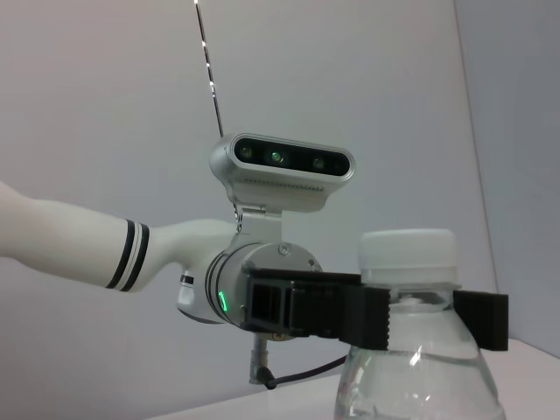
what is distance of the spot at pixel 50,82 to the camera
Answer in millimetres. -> Roughly 706 millimetres.
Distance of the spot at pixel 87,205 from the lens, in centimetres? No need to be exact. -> It's about 72 centimetres away.
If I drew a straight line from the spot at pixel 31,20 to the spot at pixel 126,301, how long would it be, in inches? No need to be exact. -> approx 15 inches
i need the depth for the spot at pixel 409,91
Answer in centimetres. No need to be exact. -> The camera is 80 centimetres from the spot at pixel 409,91.
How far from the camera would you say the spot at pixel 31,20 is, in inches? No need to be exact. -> About 28 inches from the camera.
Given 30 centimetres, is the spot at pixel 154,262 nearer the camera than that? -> no
